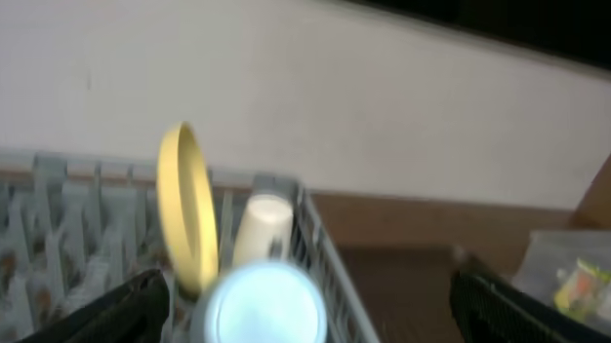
Query: I'm trying to tell which is farther from the camera, the blurred pale bowl @ (264, 308) or the spot at pixel (458, 292).
Result: I'd go with the blurred pale bowl @ (264, 308).
Query: What is the distance between the camera and the spot at pixel (193, 264)?
Result: Around 265 millimetres.
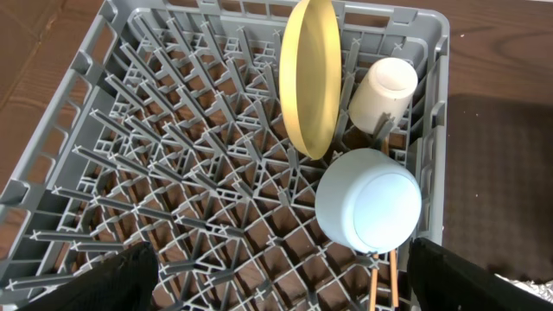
Query: I'm trying to tell which is farther from the camera, the blue bowl @ (368, 199) or the spot at pixel (217, 279).
Result: I'd go with the spot at pixel (217, 279).
Query: What is the distance between the camera and the spot at pixel (502, 289)?
Result: Around 60 millimetres.
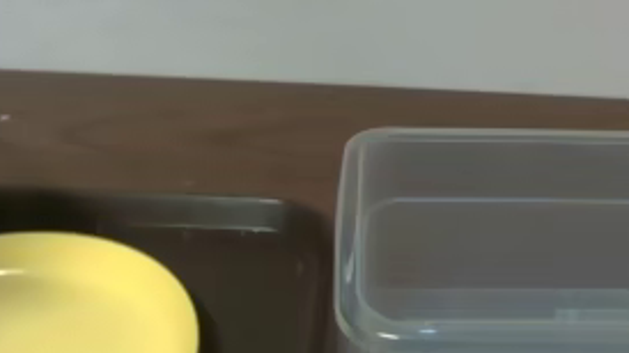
Query: I'm trying to tell which is farther from the camera, the spot at pixel (464, 312) or the spot at pixel (572, 152).
Result: I'd go with the spot at pixel (464, 312).
Query: What is the distance between the camera and the spot at pixel (214, 106)?
Result: Around 587 millimetres.
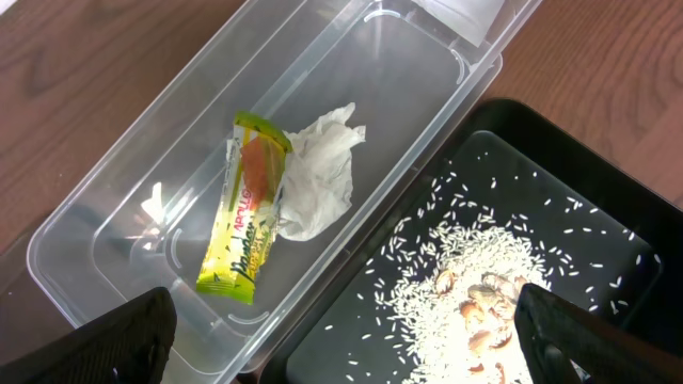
Query: What is the distance between the camera and the tub @ (140, 203)?
Result: Around 237 millimetres.
